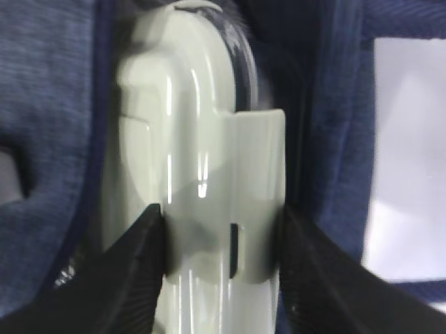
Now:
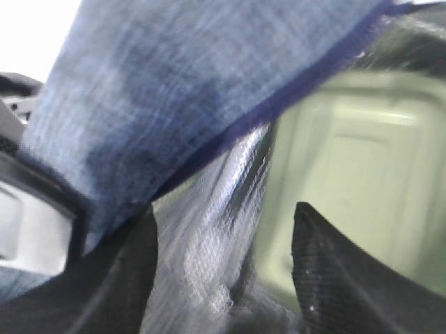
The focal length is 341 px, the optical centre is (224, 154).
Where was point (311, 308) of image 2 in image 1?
on the gripper
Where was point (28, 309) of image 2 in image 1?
on the gripper
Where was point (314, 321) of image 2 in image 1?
on the gripper
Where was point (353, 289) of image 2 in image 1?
on the gripper
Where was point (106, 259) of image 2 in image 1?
on the gripper
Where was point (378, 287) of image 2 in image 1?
on the gripper
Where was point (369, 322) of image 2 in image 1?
on the gripper
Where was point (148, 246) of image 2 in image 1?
on the gripper
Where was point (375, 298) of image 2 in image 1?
on the gripper
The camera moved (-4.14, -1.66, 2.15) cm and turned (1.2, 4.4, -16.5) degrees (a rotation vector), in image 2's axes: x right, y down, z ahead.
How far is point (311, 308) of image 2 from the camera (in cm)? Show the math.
In image 1: it moves with the camera, so can't triangulate
Depth ≈ 9.6 cm
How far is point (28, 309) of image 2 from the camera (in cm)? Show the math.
In image 1: it moves with the camera, so can't triangulate
Depth ≈ 6.2 cm
